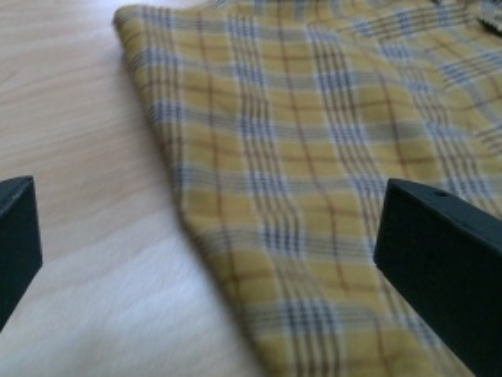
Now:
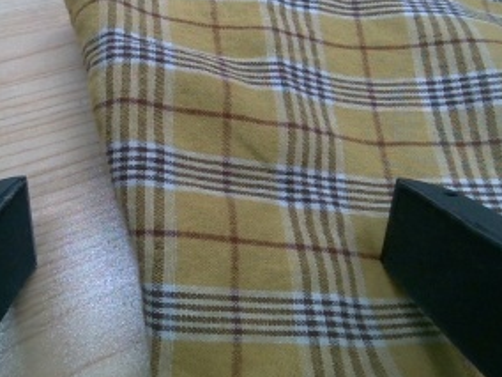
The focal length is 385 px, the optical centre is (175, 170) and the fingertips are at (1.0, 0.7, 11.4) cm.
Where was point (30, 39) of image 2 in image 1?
[94, 57]
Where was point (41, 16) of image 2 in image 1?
[99, 44]
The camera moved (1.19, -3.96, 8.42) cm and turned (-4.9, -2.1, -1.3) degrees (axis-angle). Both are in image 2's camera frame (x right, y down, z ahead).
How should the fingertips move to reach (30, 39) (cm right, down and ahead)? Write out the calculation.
In image 1: (94, 57)
Lens distortion: small
Without the rotation = (94, 57) rotated by (4.9, 2.1, 1.3) degrees = (109, 19)
Shift in x = 109 - 30 = 79 px
Pixels from centre = 109 - 175 = -66 px
Depth = (focal length * move right - pixels from centre * move ahead) / shift = (385 * 1.19 - (-66) * 8.42) / 79 = (458.15 - (-555.72)) / 79 = 1013.87 / 79 = 12.8 cm
Right of the camera = (x - centre x) * depth / focal length = (30 - 175) * 12.8 / 385 = -4.8 cm
Down from the camera = (y - centre y) * depth / focal length = (39 - 170) * 12.8 / 385 = -4.4 cm
Offset = (right, down, depth) - fingertips = (-4.8, -4.4, 12.8) - (1.0, 0.7, 11.4) = (-5.8, -5.1, 1.4) cm
Between the fingers? no
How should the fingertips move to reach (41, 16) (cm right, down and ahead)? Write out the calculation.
In image 1: (99, 44)
Lens distortion: small
Without the rotation = (99, 44) rotated by (4.9, 2.1, 1.3) degrees = (115, 6)
Shift in x = 115 - 41 = 74 px
Pixels from centre = 115 - 175 = -60 px
Depth = (focal length * move right - pixels from centre * move ahead) / shift = (385 * 1.19 - (-60) * 8.42) / 74 = (458.15 - (-505.2)) / 74 = 963.35 / 74 = 13.0 cm
Right of the camera = (x - centre x) * depth / focal length = (41 - 175) * 13.0 / 385 = -4.5 cm
Down from the camera = (y - centre y) * depth / focal length = (16 - 170) * 13.0 / 385 = -5.2 cm
Offset = (right, down, depth) - fingertips = (-4.5, -5.2, 13.0) - (1.0, 0.7, 11.4) = (-5.5, -5.9, 1.6) cm
Between the fingers? no
